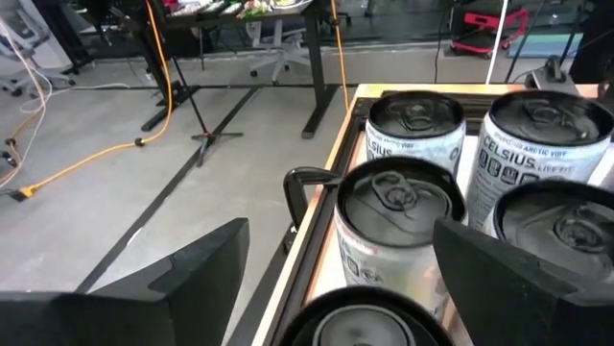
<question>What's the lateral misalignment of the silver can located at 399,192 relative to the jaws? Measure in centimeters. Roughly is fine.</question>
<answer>Roughly 3 cm to the right.</answer>
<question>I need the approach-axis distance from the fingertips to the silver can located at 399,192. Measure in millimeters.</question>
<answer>I'd say 27 mm.</answer>
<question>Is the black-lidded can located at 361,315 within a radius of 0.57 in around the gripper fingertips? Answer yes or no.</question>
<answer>No</answer>
